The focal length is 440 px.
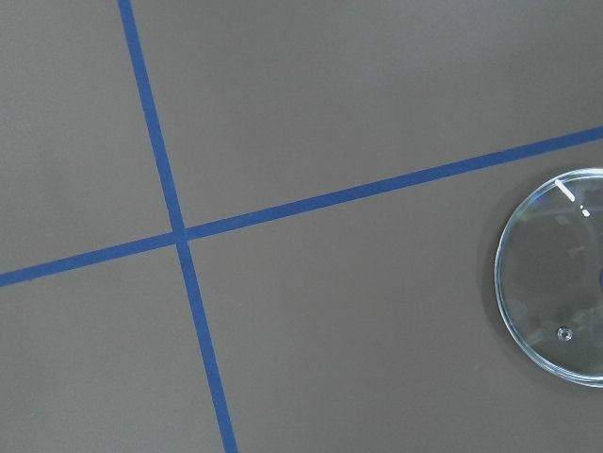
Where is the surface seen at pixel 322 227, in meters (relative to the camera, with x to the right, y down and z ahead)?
(0.017, 0.000, 0.352)

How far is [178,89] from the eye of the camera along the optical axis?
35.4 centimetres

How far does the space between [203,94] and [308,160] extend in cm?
10.0

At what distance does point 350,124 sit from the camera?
355 millimetres

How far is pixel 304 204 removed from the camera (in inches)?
13.90

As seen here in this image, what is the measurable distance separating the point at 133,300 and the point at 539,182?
1.120ft

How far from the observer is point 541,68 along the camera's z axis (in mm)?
359

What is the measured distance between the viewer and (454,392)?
13.79 inches

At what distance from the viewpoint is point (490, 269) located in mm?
353

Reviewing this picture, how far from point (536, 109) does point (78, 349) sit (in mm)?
417

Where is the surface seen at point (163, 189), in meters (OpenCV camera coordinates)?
(-0.111, -0.031, 0.352)

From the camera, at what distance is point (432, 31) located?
14.11 inches

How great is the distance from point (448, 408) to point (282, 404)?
133 millimetres

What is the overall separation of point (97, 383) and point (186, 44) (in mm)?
281

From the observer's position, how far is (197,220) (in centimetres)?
35.1

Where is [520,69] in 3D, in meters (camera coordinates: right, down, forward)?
(0.180, -0.130, 0.358)

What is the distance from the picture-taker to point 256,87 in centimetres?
35.5

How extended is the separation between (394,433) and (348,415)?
4.0 cm
